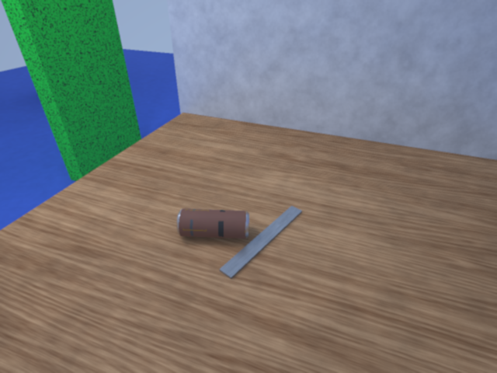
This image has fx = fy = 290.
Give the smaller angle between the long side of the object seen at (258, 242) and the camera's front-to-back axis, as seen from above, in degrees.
Approximately 39°
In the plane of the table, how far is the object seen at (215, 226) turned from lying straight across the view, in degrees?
Approximately 2°
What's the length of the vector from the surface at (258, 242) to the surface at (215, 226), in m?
Approximately 0.087 m
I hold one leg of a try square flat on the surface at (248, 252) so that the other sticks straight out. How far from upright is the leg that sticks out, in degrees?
Approximately 0°
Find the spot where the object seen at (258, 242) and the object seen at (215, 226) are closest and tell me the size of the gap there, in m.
Approximately 0.010 m
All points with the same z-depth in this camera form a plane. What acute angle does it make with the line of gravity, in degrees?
Approximately 34°
